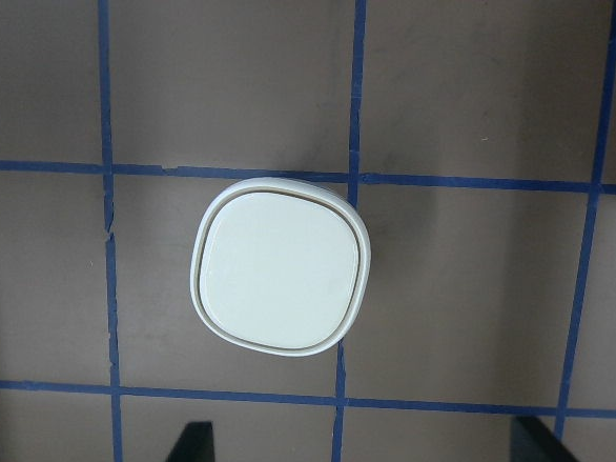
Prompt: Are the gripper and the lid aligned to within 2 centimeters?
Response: No

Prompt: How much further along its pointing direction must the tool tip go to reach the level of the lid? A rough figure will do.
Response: 20 centimeters

